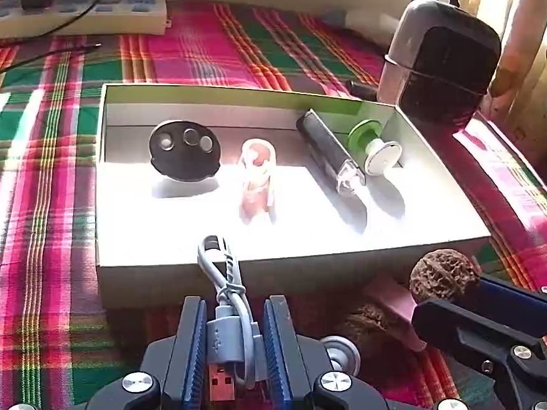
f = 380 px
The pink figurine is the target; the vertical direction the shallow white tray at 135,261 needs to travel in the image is up.
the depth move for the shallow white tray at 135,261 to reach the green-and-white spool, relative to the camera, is farther
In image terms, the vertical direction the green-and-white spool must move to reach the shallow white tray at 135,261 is down.
